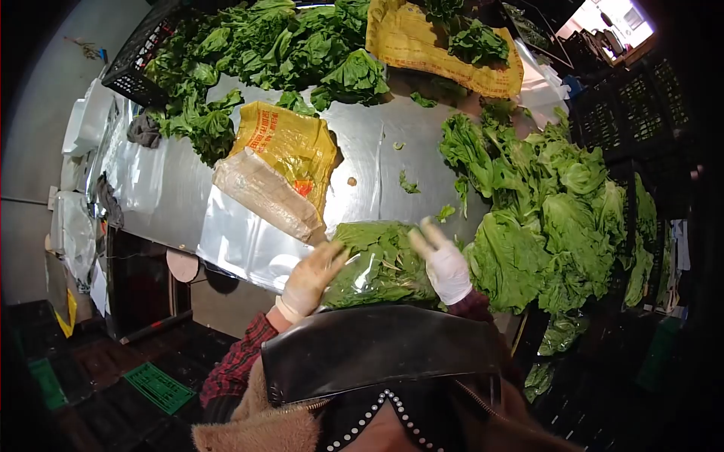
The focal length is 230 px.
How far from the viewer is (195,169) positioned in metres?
0.652

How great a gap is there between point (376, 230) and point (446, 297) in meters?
0.193

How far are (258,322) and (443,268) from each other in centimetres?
34.6

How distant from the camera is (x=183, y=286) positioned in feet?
4.628

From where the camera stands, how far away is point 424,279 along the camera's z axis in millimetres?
419

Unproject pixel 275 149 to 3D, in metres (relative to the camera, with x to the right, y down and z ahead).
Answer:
(-0.224, -0.220, 0.621)

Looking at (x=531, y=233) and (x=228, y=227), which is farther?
(x=228, y=227)

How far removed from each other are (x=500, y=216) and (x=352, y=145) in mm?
448

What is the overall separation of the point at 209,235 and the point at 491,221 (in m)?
0.799

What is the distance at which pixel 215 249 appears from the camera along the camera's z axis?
0.632 metres

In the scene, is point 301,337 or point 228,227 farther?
point 228,227

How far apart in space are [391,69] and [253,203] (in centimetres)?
61.1

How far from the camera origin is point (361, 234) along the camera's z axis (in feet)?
1.554

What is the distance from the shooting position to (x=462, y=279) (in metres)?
0.380

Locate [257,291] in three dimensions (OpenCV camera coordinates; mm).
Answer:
(-627, 437, 1406)

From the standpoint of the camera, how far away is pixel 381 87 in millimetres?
590

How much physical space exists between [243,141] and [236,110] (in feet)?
0.480

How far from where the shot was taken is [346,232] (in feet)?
1.632

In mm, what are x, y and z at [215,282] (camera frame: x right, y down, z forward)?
(-1025, 426, 1476)

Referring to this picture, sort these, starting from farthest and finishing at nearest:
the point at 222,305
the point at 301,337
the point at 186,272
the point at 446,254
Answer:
1. the point at 222,305
2. the point at 186,272
3. the point at 446,254
4. the point at 301,337

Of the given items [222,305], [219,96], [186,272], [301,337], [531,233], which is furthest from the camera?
[222,305]

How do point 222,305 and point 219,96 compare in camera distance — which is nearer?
point 219,96

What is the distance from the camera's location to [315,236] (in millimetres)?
608
